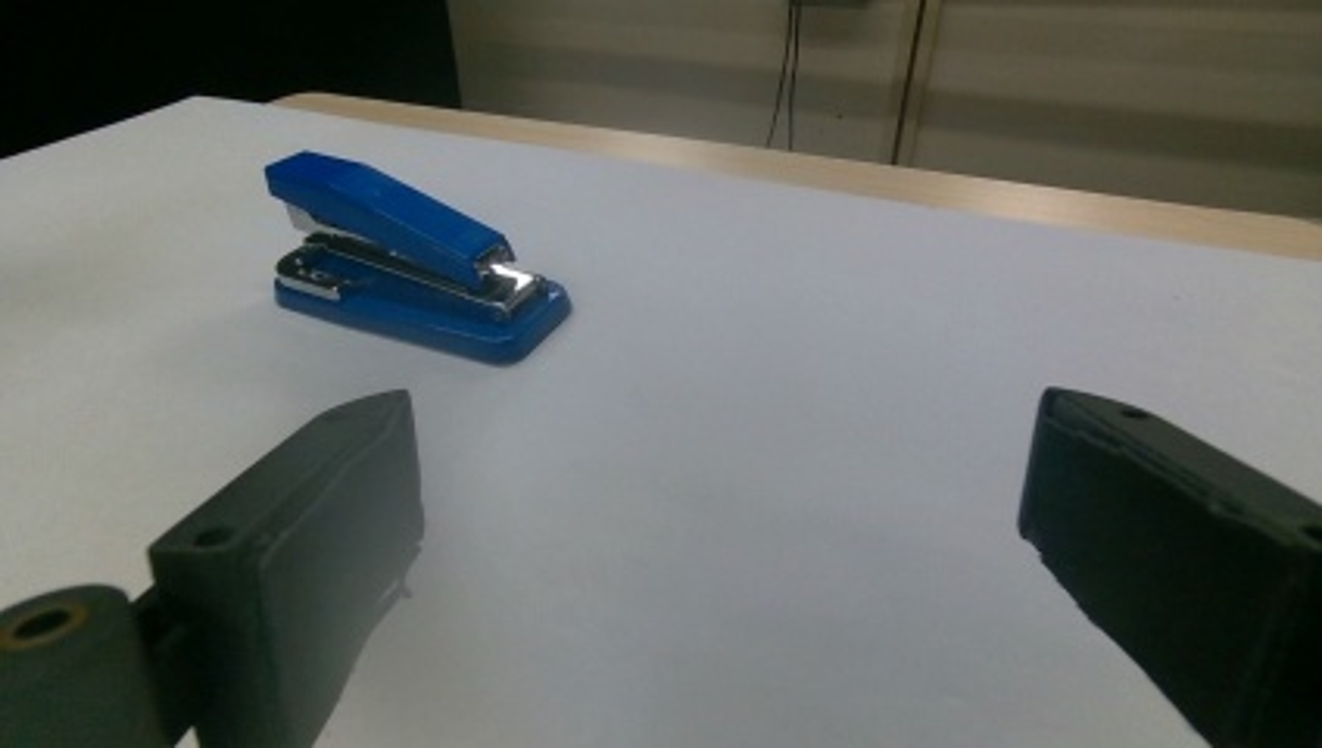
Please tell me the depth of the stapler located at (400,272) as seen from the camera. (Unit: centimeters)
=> Approximately 27.5 cm.
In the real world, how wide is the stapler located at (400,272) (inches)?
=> Approximately 2.2 in.
